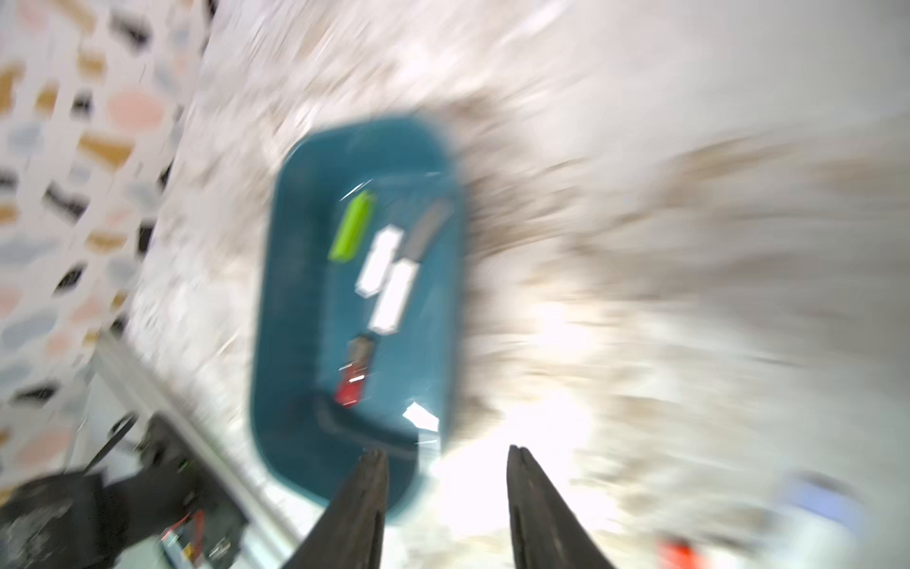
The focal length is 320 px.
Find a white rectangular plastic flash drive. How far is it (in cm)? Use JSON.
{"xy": [386, 240], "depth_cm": 27.2}
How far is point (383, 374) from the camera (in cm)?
26.8
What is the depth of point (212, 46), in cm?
43.5
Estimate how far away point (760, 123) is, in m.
0.18
